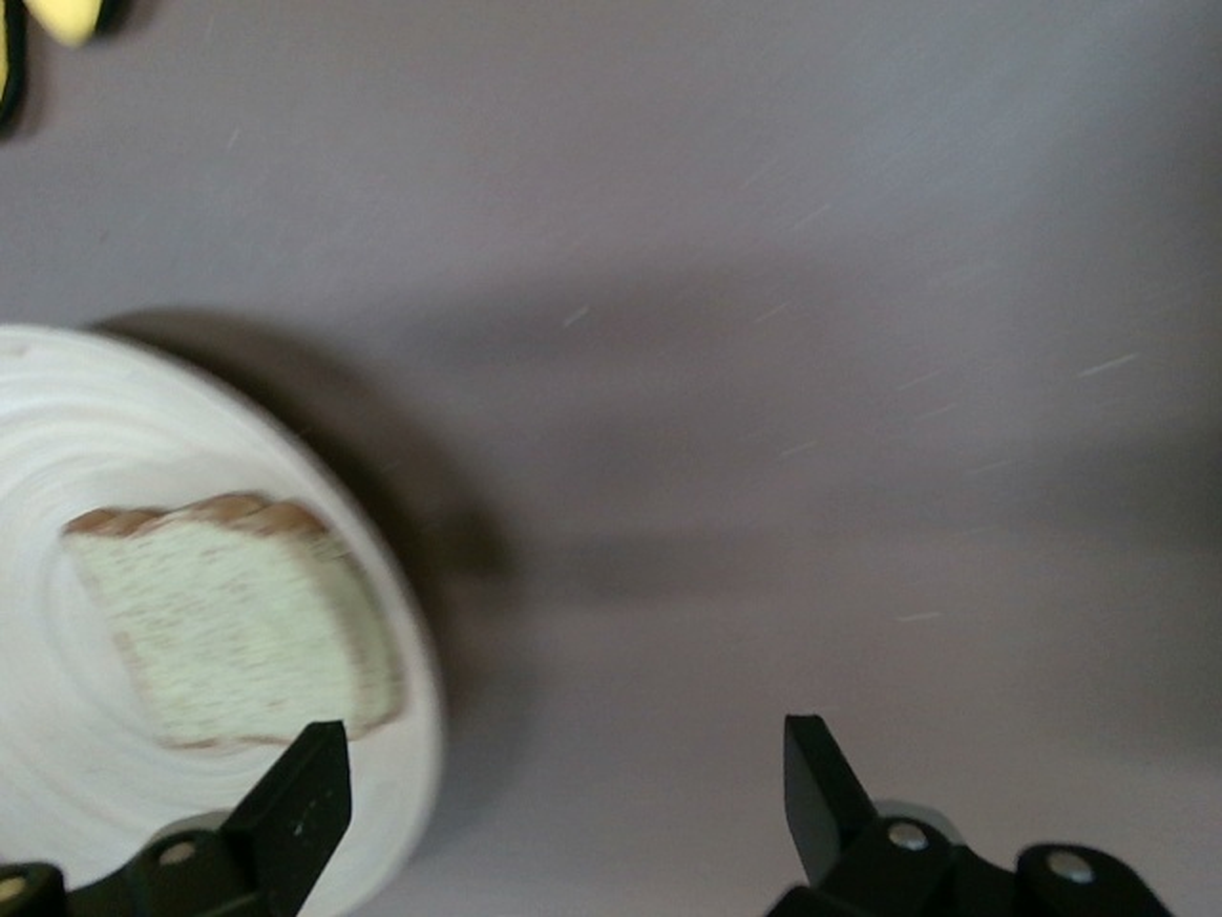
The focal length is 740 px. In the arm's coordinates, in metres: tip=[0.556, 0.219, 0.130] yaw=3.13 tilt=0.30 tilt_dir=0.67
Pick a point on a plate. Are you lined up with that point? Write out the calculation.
Plate: pixel (107, 425)
Spot straight below the gripper: (666, 512)
Error right in the image: about -0.229 m
Error up in the image: about 0.031 m
Image right, in the arm's axes = (cos(yaw), sin(yaw)) = (cos(3.13), sin(3.13)) = (-1.000, 0.012)
Image up, in the arm's axes = (-sin(yaw), cos(yaw)) = (-0.012, -1.000)
Move = error right * image right + error up * image up = -0.229 * (-1.000, 0.012) + 0.031 * (-0.012, -1.000) = (0.229, -0.034) m
New position = tip + move = (0.556, 0.219) + (0.229, -0.034) = (0.785, 0.185) m
Length of the move = sqrt(0.229^2 + (-0.034)^2) = 0.232 m
Lined up (within 0.02 m)? 0.232 >= 0.02, so no
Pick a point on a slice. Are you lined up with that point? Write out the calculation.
Slice: pixel (249, 629)
Spot straight below the gripper: (666, 512)
Error right in the image: about -0.169 m
Error up in the image: about -0.052 m
Image right, in the arm's axes = (cos(yaw), sin(yaw)) = (cos(3.13), sin(3.13)) = (-1.000, 0.012)
Image up, in the arm's axes = (-sin(yaw), cos(yaw)) = (-0.012, -1.000)
Move = error right * image right + error up * image up = -0.169 * (-1.000, 0.012) + (-0.052) * (-0.012, -1.000) = (0.170, 0.050) m
New position = tip + move = (0.556, 0.219) + (0.170, 0.050) = (0.726, 0.269) m
Length of the move = sqrt(0.170^2 + 0.050^2) = 0.177 m
Lined up (within 0.02 m)? 0.177 >= 0.02, so no
